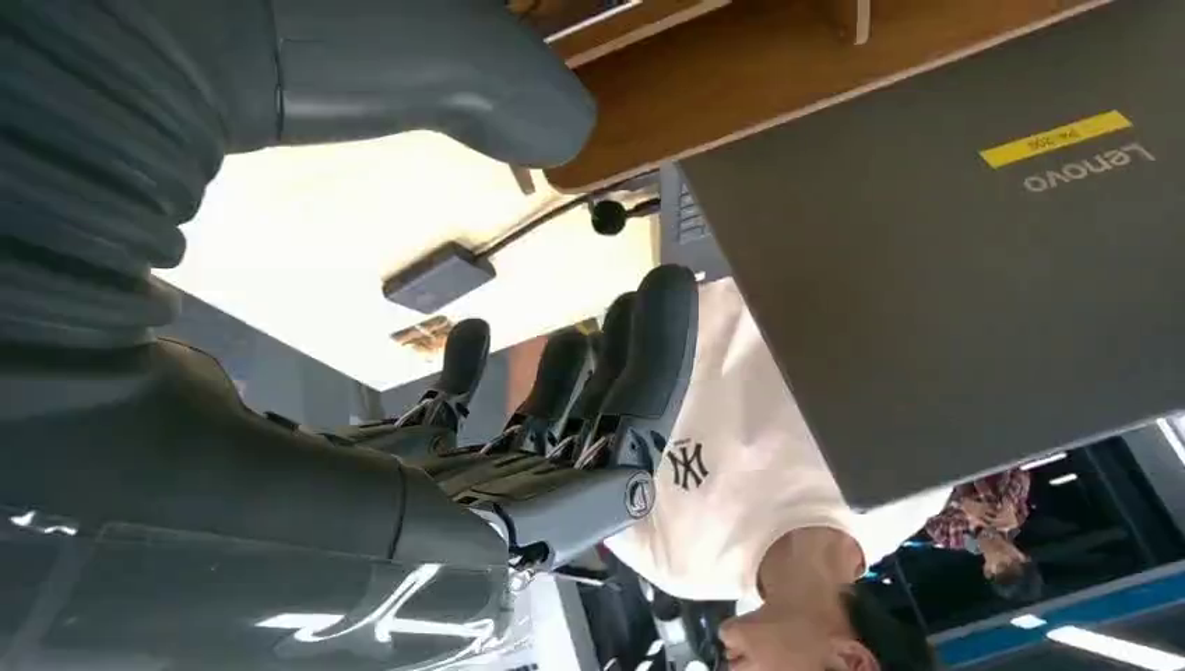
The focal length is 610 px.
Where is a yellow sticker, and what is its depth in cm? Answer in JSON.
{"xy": [1055, 139], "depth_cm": 31.5}
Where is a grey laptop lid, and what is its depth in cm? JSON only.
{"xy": [963, 266], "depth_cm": 28.7}
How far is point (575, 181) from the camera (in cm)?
17.2
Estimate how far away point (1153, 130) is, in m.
0.306
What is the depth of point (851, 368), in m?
0.271
